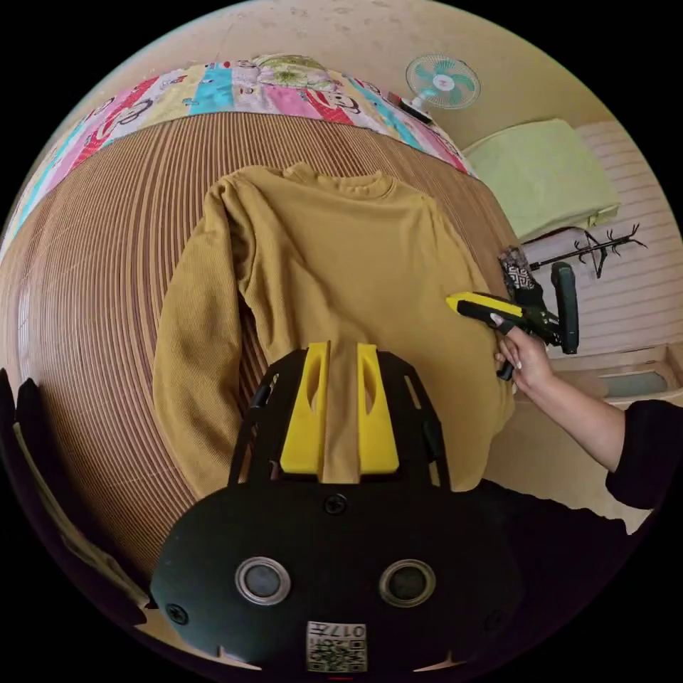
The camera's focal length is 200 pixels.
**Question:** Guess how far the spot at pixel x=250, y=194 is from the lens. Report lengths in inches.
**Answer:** Around 9 inches.

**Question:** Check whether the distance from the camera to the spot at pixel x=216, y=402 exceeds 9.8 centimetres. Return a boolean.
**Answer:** true

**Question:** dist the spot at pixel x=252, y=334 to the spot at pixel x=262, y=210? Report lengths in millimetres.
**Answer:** Straight line: 187 millimetres.

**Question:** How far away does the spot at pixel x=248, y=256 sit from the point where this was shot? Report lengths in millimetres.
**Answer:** Looks like 238 millimetres.

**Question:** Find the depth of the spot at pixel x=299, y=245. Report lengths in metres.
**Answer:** 0.28 metres, roughly.

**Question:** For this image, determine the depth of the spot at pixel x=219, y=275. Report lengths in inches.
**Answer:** It's 8 inches away.

